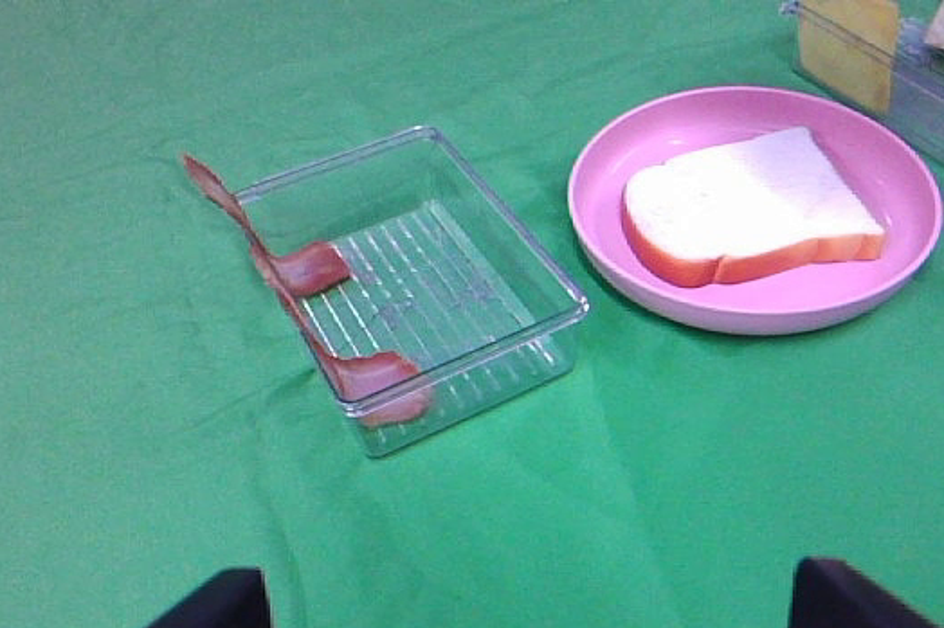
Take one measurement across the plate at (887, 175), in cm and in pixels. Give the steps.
Physical size: about 20.8 cm
Edges: (570, 210), (941, 210)
Apparent size = 941 - 570 = 371 px
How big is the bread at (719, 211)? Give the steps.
Physical size: about 13.3 cm
Edges: (623, 229), (850, 189)
Apparent size = sqrt((850 - 623)^2 + (229 - 189)^2) = 230 px
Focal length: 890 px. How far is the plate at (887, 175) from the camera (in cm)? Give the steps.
Depth = focal length * physical size / apparent size = 890 * 20.8 / 371 = 49.9 cm
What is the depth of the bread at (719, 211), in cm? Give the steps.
Depth = focal length * physical size / apparent size = 890 * 13.3 / 230 = 51.5 cm
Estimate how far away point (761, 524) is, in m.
0.410
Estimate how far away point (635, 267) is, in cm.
51.9
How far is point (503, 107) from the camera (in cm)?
64.6
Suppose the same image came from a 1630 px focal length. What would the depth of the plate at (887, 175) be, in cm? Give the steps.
Depth = focal length * physical size / apparent size = 1630 * 20.8 / 371 = 91.4 cm
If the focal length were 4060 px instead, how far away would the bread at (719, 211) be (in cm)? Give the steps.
Depth = focal length * physical size / apparent size = 4060 * 13.3 / 230 = 234.8 cm
